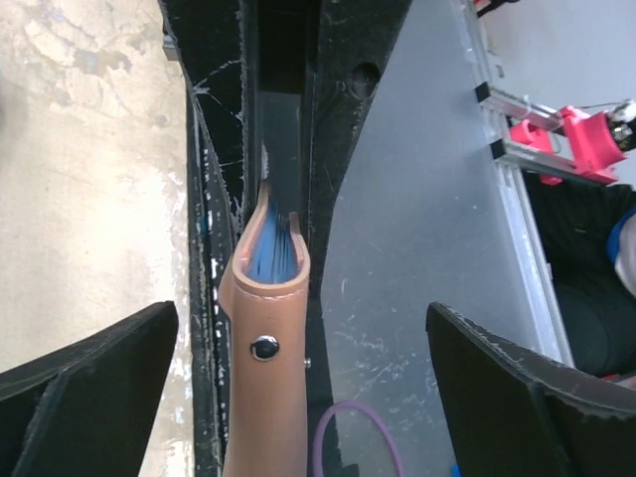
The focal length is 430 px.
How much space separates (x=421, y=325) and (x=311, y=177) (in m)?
0.418

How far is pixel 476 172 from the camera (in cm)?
68.0

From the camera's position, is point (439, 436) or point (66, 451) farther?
point (439, 436)

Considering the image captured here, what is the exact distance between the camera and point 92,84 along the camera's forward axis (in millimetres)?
372

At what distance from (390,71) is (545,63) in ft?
6.805

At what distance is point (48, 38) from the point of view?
1.189 ft

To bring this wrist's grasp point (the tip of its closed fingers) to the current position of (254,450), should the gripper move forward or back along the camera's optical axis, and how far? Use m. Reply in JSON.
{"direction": "back", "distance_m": 0.039}

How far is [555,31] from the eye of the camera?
2197 millimetres

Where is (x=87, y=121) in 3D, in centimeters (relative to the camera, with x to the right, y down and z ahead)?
(-19.4, -9.8, 36.0)

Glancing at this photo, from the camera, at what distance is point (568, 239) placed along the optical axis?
952 millimetres

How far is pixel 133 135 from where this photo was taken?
380 mm

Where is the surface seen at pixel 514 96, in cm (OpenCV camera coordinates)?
(37.0, -26.7, 79.7)

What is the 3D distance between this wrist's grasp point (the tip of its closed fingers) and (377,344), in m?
0.327

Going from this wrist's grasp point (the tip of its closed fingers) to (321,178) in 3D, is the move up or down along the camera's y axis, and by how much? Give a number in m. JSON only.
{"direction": "up", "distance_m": 0.043}

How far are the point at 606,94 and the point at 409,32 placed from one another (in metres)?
1.919

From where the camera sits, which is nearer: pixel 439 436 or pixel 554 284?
pixel 439 436

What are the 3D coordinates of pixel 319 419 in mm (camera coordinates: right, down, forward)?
(1, 166, 389)

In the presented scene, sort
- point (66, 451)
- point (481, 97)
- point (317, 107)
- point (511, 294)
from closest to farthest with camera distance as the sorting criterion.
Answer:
point (66, 451)
point (317, 107)
point (511, 294)
point (481, 97)

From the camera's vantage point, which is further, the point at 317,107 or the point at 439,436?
the point at 439,436

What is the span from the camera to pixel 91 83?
37.2 centimetres

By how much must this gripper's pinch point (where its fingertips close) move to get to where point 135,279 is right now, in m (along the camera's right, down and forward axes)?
(-0.140, 0.008, 0.195)

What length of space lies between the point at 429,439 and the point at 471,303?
7.60 inches

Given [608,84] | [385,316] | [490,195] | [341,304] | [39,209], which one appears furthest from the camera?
[608,84]

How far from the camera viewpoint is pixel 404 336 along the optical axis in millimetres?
482

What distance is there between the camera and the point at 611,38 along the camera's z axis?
2.051 meters

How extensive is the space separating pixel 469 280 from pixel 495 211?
0.159 metres

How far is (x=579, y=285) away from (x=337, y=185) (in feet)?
2.826
